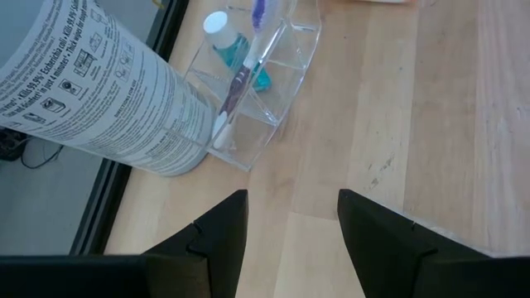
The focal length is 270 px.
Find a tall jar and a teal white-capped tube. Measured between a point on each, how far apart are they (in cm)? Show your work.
Tall jar: pixel (99, 91), depth: about 17.3 cm
Teal white-capped tube: pixel (225, 40), depth: about 22.4 cm
Gap in the image plane: about 9.2 cm
Depth gap = 22.4 - 17.3 = 5.1 cm
Total distance = sqrt(gap in the image plane^2 + depth gap^2) = sqrt(9.2^2 + 5.1^2) = 10.5 cm
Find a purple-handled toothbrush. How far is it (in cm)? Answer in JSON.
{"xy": [242, 76], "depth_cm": 20.0}
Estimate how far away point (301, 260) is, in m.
0.231
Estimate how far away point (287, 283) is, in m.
0.230
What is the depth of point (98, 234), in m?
0.301
